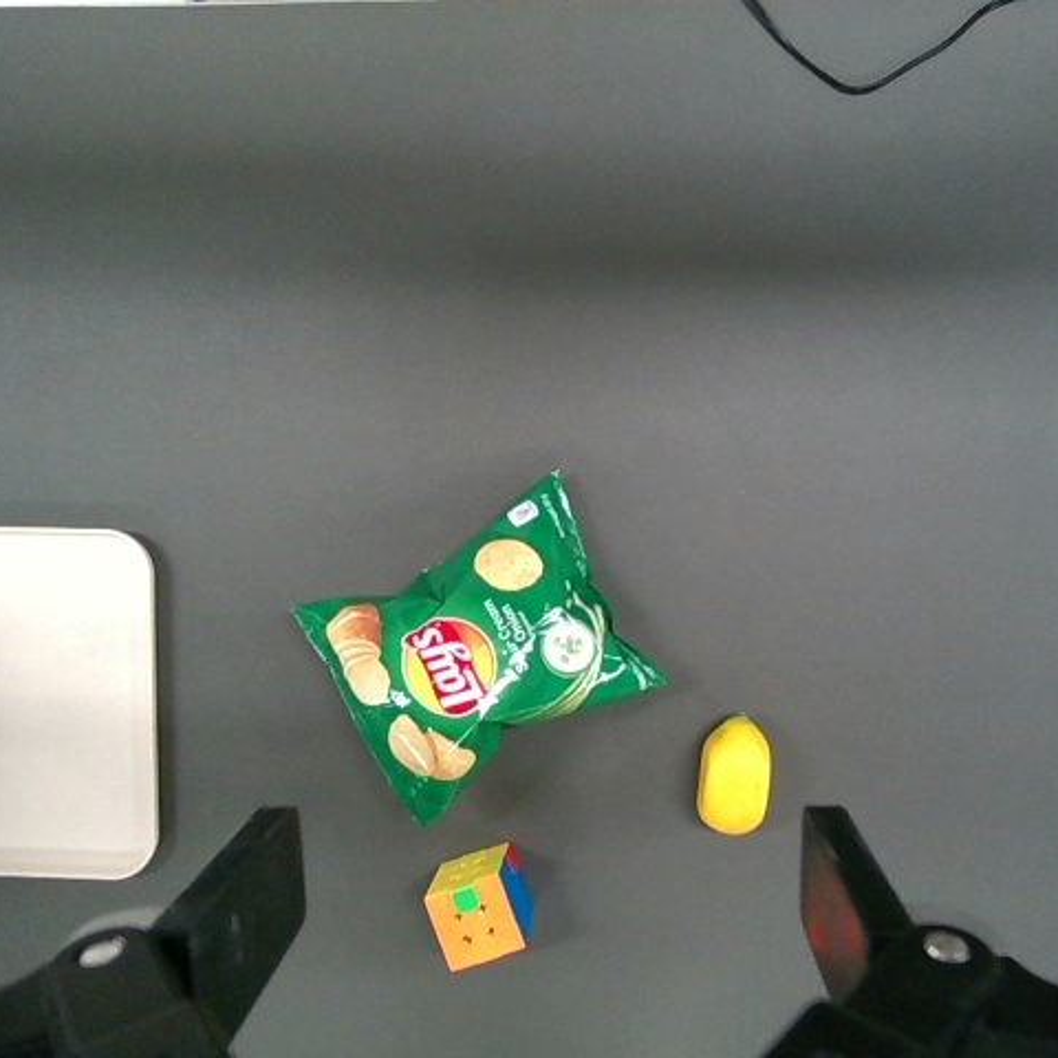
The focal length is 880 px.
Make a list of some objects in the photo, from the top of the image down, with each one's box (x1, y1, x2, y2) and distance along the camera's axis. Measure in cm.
- green chip bag: [293, 472, 666, 824], 55.6 cm
- yellow plastic object: [697, 714, 771, 835], 57.2 cm
- rubik's cube: [423, 842, 533, 972], 56.5 cm

